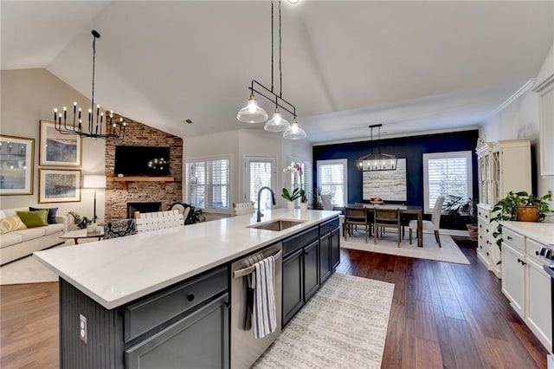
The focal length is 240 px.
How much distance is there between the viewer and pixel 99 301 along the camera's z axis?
2.96 feet

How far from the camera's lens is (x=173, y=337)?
3.75 feet

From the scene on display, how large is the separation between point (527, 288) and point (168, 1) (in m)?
5.00

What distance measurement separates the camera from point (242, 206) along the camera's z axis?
3.58 meters

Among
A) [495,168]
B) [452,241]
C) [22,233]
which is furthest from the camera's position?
[452,241]

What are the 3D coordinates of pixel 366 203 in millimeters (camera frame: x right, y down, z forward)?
(2692, 559, 7086)

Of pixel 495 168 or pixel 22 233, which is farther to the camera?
pixel 22 233

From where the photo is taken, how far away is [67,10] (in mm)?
3348

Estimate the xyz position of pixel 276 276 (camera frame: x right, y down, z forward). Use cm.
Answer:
(0, 78, 201)

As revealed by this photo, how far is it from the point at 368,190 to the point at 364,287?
14.5ft

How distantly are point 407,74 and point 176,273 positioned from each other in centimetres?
373

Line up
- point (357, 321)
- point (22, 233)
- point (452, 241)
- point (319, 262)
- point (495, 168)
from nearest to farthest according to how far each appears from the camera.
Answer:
1. point (357, 321)
2. point (319, 262)
3. point (495, 168)
4. point (22, 233)
5. point (452, 241)

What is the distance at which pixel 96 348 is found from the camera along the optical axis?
41.0 inches

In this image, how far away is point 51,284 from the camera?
3.28 metres

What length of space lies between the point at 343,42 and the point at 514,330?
355 cm

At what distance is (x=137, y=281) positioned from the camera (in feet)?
3.44

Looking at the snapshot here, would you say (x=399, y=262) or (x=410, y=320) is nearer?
(x=410, y=320)

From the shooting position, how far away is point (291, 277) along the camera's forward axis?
224 centimetres

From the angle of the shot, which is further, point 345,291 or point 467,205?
point 467,205

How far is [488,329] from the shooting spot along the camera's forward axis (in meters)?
2.20

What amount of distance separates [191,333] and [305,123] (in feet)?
15.8

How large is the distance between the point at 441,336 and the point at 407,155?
5.48 meters

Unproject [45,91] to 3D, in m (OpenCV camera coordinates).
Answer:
(-5.42, -2.18, 5.52)
